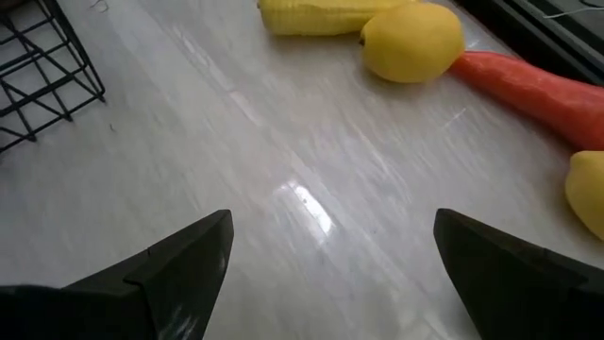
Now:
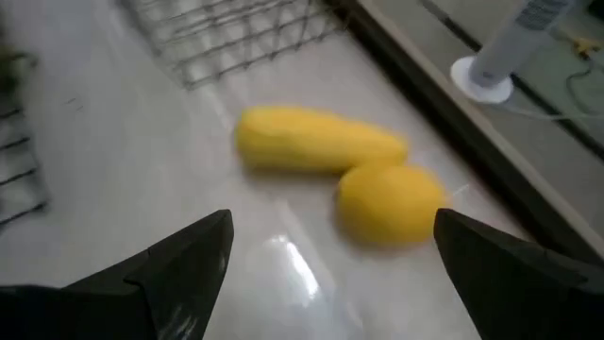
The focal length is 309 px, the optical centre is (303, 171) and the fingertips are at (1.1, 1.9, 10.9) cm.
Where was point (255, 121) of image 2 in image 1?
out of view
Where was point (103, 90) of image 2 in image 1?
out of view
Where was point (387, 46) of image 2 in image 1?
out of view
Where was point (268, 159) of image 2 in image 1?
[291, 27]
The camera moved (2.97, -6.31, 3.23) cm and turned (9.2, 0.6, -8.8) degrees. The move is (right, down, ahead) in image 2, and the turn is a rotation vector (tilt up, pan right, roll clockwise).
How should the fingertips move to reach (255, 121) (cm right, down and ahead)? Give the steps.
Match in image 1: out of view, so can't triangulate
Depth by eye ≈ 20.5 cm
Right of the camera = (x - centre x) * depth / focal length = (255 - 303) * 20.5 / 309 = -3.2 cm
Down from the camera = (y - centre y) * depth / focal length = (121 - 171) * 20.5 / 309 = -3.3 cm
From the fingertips = (right, down, depth) - fingertips = (-3.2, -3.3, 20.5) - (1.1, 1.9, 10.9) = (-4.3, -5.2, 9.6) cm
Between the fingers? no
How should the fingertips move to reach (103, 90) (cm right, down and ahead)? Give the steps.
Match in image 1: out of view, so can't triangulate
Depth by eye ≈ 25.4 cm
Right of the camera ≈ -16.7 cm
Down from the camera ≈ -6.8 cm
From the fingertips = (right, down, depth) - fingertips = (-16.7, -6.8, 25.4) - (1.1, 1.9, 10.9) = (-17.8, -8.7, 14.5) cm
Between the fingers? no
